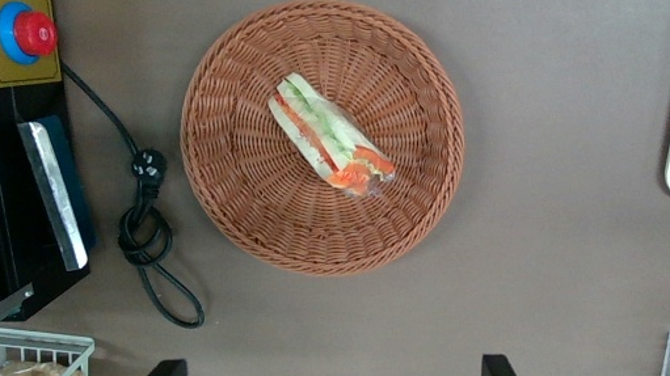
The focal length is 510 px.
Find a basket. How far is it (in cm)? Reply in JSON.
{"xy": [240, 189], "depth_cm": 56.7}
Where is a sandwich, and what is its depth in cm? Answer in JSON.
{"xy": [327, 134], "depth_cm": 47.0}
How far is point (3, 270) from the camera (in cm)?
45.8
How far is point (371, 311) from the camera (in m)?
0.629
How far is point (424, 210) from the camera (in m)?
0.548
